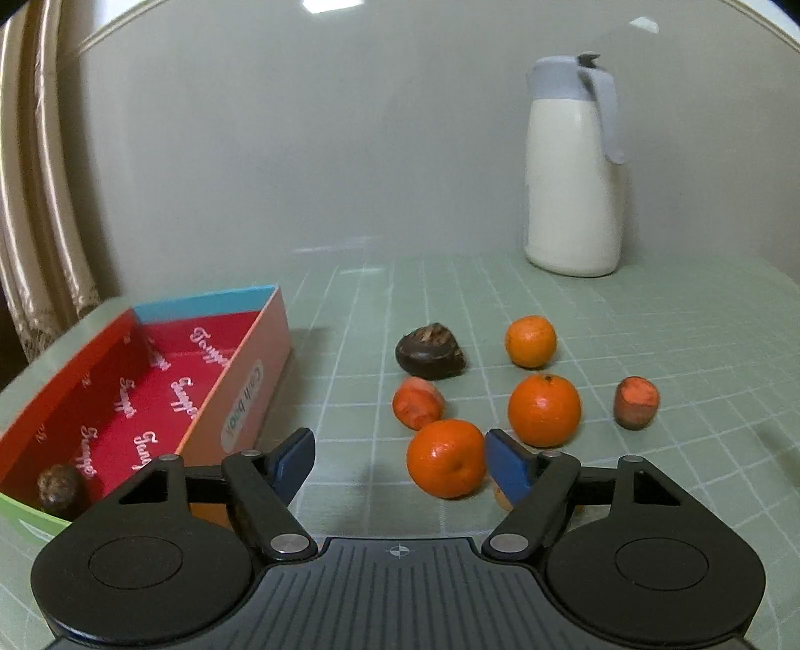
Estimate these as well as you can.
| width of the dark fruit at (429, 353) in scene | 4.1 centimetres |
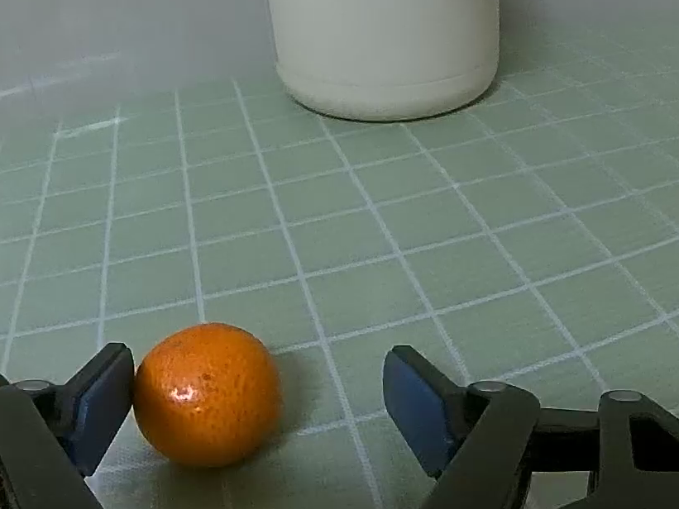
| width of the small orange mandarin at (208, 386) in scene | 3.6 centimetres |
